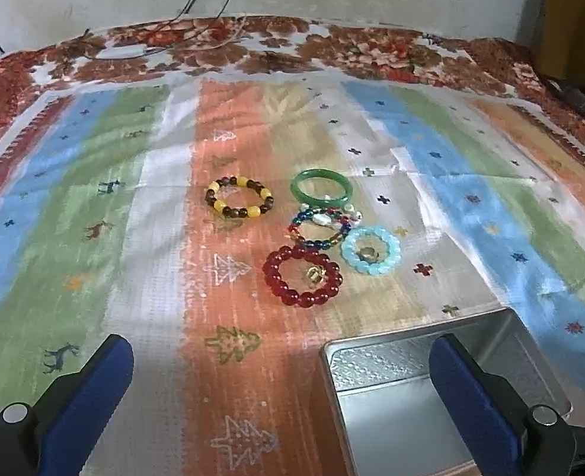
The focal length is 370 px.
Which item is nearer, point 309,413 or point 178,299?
point 309,413

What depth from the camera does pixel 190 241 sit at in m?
0.354

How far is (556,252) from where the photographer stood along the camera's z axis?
0.391m

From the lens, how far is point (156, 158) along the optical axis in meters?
0.473

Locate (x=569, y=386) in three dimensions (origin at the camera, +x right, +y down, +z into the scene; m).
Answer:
(0.245, 0.130, 0.232)

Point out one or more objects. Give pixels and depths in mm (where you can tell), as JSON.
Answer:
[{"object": "green bangle", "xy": [323, 189]}, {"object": "striped cloth", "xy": [50, 226], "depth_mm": 352}, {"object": "open empty metal tin", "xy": [430, 410], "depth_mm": 232}, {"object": "floral blanket", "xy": [335, 48], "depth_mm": 928}]

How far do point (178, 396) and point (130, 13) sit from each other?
1128 millimetres

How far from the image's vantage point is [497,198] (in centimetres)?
47.0

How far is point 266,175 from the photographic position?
460 mm

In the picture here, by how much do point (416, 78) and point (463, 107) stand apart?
6.77 inches

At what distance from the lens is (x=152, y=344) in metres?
0.257

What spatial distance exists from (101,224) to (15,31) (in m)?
1.073

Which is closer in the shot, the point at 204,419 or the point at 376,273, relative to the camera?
the point at 204,419

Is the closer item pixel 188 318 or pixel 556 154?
pixel 188 318

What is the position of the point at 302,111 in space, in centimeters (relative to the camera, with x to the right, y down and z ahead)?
(1.9, -22.6, 62.7)

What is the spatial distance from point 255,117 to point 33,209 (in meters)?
0.383

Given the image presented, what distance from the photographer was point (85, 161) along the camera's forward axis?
459mm

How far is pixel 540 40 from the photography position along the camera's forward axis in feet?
3.051
